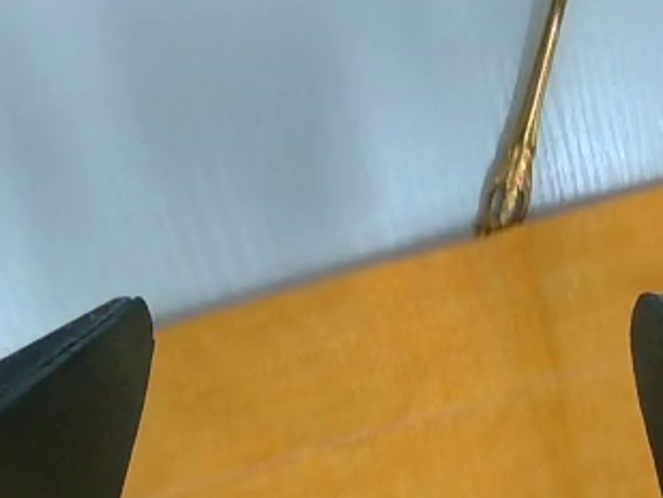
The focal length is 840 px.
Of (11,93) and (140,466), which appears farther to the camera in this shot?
(140,466)

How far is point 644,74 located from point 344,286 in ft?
0.328

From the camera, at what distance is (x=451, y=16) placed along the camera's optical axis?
0.702ft

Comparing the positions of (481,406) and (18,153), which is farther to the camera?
(481,406)

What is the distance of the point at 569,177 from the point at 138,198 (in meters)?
0.115

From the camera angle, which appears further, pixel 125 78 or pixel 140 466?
pixel 140 466

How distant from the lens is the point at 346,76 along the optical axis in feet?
0.706

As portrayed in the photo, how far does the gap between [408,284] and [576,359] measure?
0.176 ft

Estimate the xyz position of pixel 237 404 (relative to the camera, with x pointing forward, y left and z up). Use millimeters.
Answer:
(230, 25, -42)

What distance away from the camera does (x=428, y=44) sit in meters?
0.215

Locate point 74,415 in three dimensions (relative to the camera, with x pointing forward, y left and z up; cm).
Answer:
(11.9, 3.5, -2.3)

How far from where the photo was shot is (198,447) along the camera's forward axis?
232 mm

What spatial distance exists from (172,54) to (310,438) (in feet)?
0.358

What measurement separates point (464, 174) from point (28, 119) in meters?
0.112

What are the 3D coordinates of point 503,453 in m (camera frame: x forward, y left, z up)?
(0.240, -0.049, -0.058)

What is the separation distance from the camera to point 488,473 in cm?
24.0

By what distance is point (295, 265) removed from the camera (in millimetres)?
224

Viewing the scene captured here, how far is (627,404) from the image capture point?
0.240m

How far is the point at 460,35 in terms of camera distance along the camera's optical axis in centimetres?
21.5

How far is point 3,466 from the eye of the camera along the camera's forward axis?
9.8 centimetres

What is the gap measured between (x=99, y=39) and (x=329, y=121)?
60 mm
